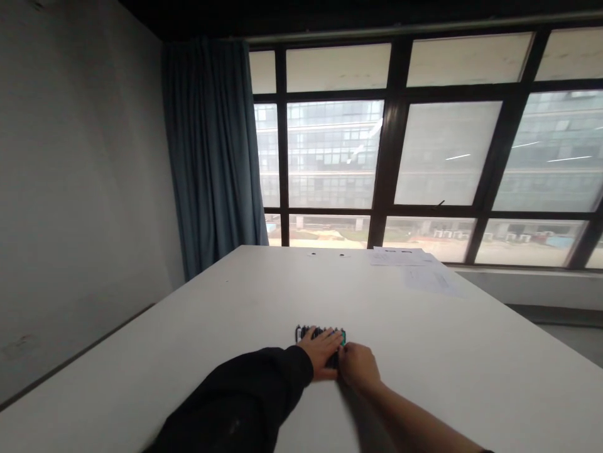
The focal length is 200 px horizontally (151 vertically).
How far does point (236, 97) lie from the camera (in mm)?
1405

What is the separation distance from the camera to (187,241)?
5.473ft

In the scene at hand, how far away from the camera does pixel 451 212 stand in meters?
1.625

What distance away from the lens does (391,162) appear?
1.510 m

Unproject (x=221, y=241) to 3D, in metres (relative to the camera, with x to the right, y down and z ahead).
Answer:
(-0.674, 0.171, 1.676)

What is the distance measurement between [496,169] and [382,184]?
812 mm

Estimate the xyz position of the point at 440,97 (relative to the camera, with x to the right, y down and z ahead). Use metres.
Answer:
(0.989, -1.213, 1.370)

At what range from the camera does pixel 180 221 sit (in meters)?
1.602

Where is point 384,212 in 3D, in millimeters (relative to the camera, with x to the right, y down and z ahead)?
(695, -158, 1632)

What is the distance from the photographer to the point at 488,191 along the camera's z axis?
1495 mm

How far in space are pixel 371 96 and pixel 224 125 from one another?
3.732ft

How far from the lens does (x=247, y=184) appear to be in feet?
5.063

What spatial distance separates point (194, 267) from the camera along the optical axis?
1721mm

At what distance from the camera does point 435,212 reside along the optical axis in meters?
1.625

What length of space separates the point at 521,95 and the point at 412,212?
1195 mm
